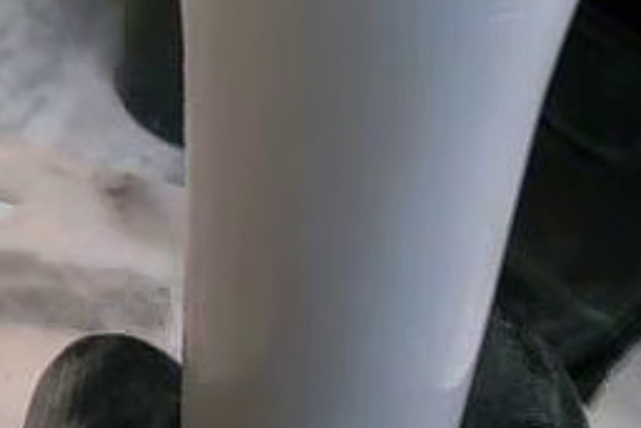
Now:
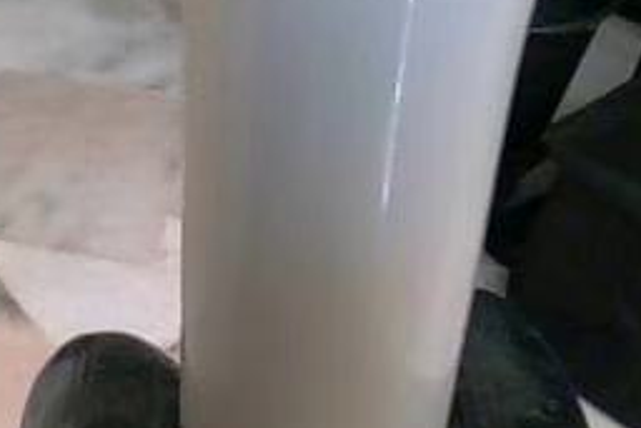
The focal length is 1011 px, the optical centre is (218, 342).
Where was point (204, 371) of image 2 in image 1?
on the gripper
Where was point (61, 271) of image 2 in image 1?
out of view
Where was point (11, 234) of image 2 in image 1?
out of view
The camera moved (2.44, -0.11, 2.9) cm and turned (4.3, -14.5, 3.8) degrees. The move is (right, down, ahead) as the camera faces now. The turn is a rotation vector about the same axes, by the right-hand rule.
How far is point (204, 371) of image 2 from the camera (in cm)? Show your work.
In image 1: it moves with the camera, so can't triangulate
Depth by eye ≈ 7.1 cm
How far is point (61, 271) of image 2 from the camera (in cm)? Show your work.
In image 1: out of view, so can't triangulate
Depth by eye ≈ 105.3 cm
